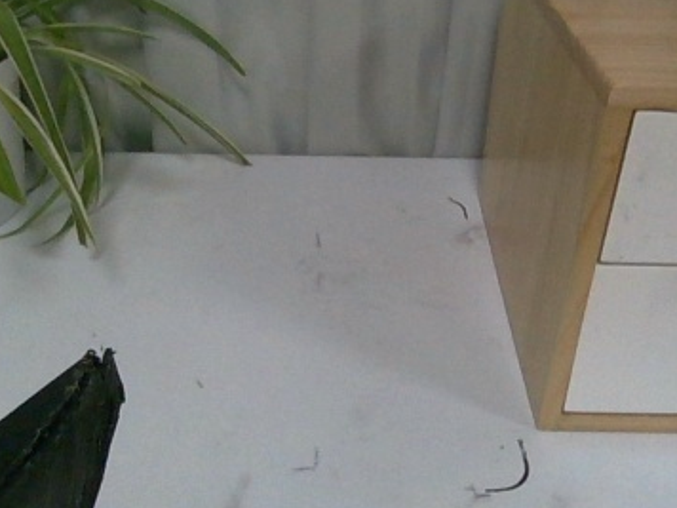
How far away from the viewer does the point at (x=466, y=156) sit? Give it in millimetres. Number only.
709
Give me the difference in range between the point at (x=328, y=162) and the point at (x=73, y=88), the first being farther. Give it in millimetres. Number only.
106
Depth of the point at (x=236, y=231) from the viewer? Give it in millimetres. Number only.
603
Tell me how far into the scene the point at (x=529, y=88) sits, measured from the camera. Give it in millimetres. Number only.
464
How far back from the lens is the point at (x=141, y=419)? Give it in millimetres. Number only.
443
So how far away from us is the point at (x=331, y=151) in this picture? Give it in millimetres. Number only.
713
